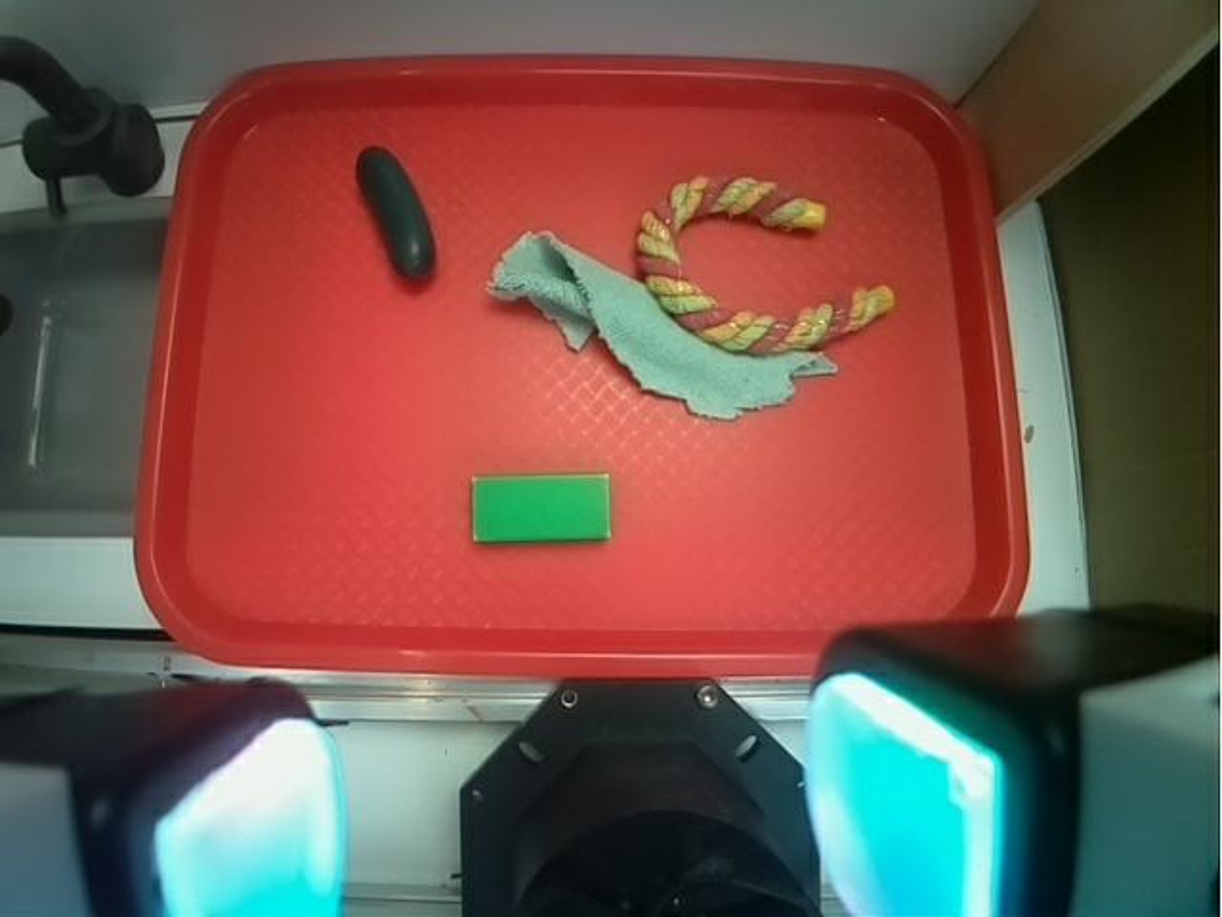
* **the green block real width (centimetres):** 3
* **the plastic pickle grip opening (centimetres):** 2
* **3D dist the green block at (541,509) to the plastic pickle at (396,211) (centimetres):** 15
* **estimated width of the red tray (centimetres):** 40
